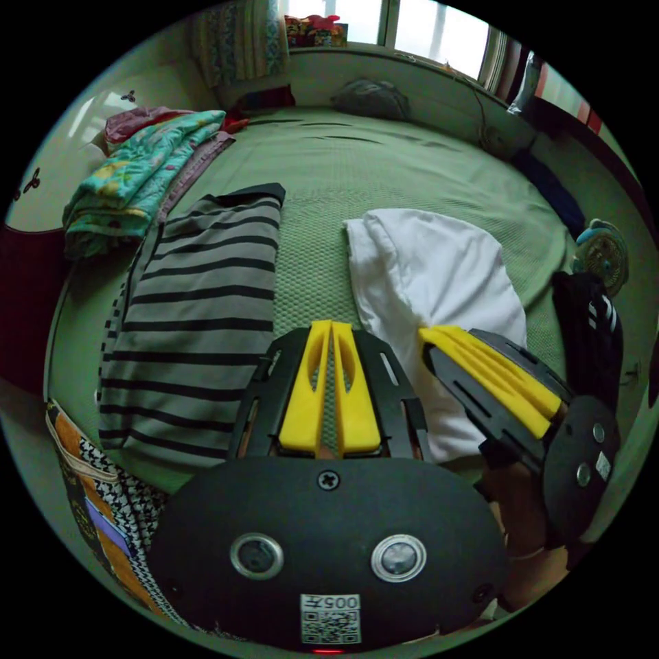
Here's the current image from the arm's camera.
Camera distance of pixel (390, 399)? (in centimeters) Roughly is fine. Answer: 8 cm.
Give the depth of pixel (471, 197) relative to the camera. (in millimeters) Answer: It's about 379 mm away.
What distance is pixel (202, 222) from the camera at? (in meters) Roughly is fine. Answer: Approximately 0.23 m.
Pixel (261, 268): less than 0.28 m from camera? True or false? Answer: True.
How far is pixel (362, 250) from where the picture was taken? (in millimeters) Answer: I'd estimate 244 mm.
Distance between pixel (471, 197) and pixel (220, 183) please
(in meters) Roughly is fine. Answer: ~0.69 m
